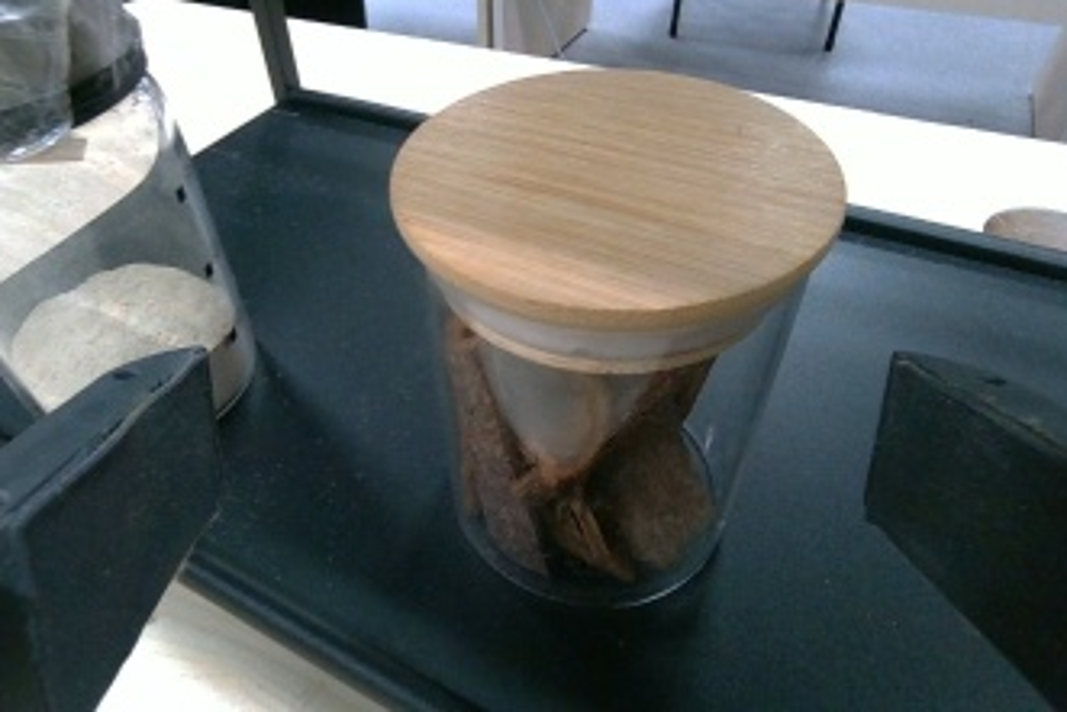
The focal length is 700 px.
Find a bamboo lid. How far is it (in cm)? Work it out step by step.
Position in the image: (617, 198)
Edge pixels: (394, 201), (842, 201)
Size in pixels = 842 - 394 = 448 px
True size ≈ 6.4 cm
Distance = focal length * true size / size in pixels = 700 * 6.4 / 448 = 10.0 cm
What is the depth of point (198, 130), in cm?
33.7
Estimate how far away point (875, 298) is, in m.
0.210
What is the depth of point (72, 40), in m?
0.121
